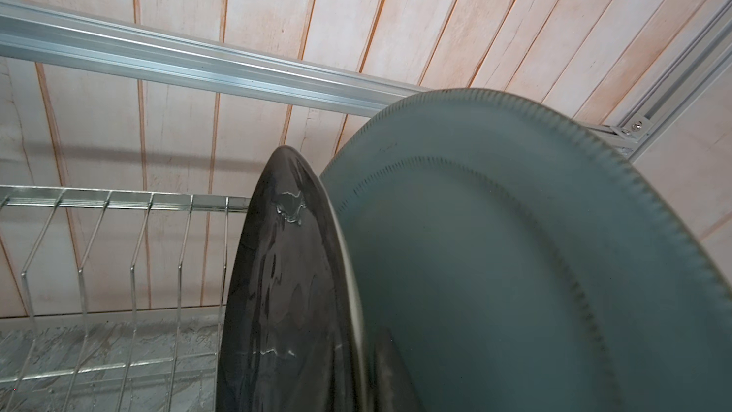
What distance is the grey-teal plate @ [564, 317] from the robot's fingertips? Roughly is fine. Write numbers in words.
six centimetres
